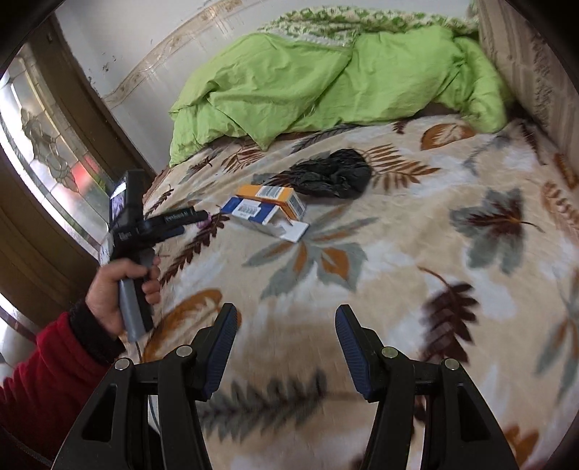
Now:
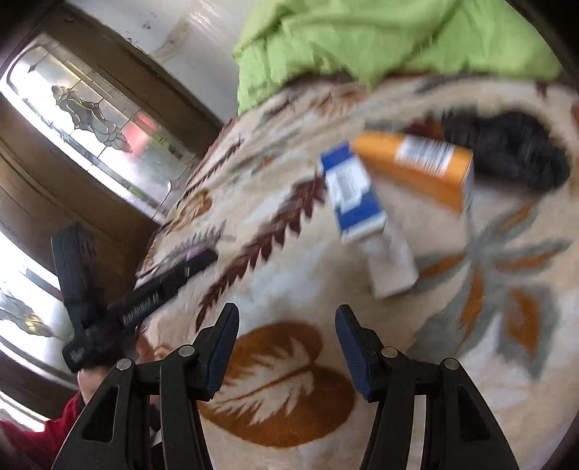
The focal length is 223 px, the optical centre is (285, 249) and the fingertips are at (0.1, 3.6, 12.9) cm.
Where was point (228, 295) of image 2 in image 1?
[167, 287]
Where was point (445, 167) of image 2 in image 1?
[277, 197]
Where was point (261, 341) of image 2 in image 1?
[188, 304]
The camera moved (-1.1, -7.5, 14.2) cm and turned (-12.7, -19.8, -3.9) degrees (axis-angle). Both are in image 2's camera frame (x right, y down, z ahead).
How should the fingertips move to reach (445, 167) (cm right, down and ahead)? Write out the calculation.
Match in image 1: (277, 197)
Lens distortion: too large to triangulate
Estimated depth ≈ 11.0 cm
Right of the camera ≈ 10.4 cm
Down from the camera ≈ -5.4 cm
From the fingertips = (right, down, depth) - fingertips = (10.4, -5.4, 11.0) - (0.1, 3.6, 12.9) = (10.3, -9.0, -1.9) cm
Between the fingers? no
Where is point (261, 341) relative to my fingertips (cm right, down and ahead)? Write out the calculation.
Match in image 1: (188, 304)
Lens distortion: small
Without the rotation = (188, 304) rotated by (12.7, 19.8, 3.9) degrees = (271, 247)
Shift in y = 247 - 341 = -94 px
Pixels from centre = 247 - 249 = -2 px
Depth = (focal length * move down - pixels from centre * move ahead) / shift = (223 * (-7.5) - (-2) * 14.2) / (-94) = (-1672.5 - (-28.4)) / (-94) = -1644.1 / (-94) = 17.5 cm
Right of the camera ≈ -2.0 cm
Down from the camera ≈ 7.6 cm
From the fingertips = (right, down, depth) - fingertips = (-2.0, 7.6, 17.5) - (0.1, 3.6, 12.9) = (-2.1, 4.0, 4.6) cm
Between the fingers? no
